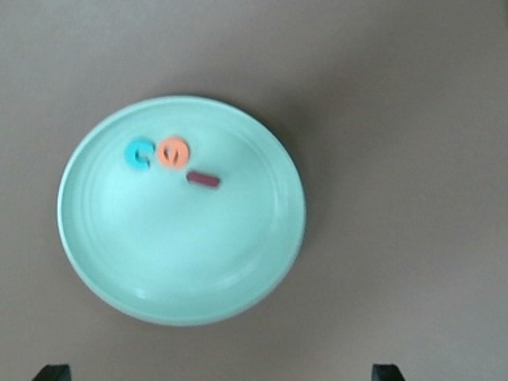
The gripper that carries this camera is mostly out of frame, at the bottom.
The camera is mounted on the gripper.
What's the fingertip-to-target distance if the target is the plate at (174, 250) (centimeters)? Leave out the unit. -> 28
